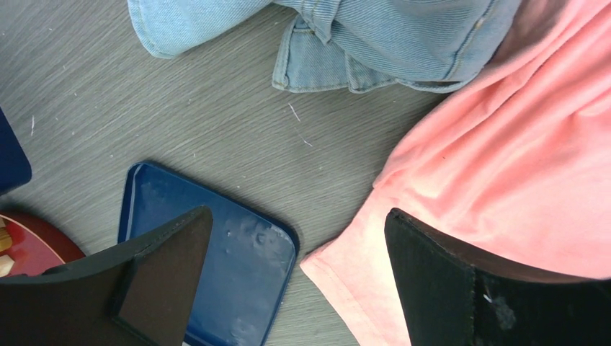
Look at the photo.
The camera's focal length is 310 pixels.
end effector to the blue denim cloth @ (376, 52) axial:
0.079 metres
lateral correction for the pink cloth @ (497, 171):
Right
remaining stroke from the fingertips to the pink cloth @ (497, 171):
0.050 metres
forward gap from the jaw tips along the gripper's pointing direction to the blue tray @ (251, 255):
0.049 metres
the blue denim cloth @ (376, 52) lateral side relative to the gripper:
Right
